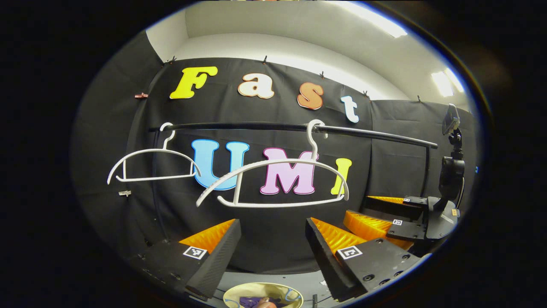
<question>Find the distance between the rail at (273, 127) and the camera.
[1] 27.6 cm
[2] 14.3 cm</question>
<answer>[1] 27.6 cm</answer>
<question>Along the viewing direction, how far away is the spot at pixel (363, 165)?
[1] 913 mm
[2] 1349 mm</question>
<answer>[1] 913 mm</answer>
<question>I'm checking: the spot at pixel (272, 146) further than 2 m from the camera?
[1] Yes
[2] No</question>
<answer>[2] No</answer>
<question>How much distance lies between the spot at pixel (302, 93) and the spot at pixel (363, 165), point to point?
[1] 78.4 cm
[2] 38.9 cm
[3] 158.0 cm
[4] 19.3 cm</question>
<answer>[1] 78.4 cm</answer>
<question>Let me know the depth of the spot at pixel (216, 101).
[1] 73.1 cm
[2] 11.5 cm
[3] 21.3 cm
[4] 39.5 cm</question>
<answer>[1] 73.1 cm</answer>
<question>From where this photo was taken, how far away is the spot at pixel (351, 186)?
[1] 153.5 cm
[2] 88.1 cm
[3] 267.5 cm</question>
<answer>[2] 88.1 cm</answer>
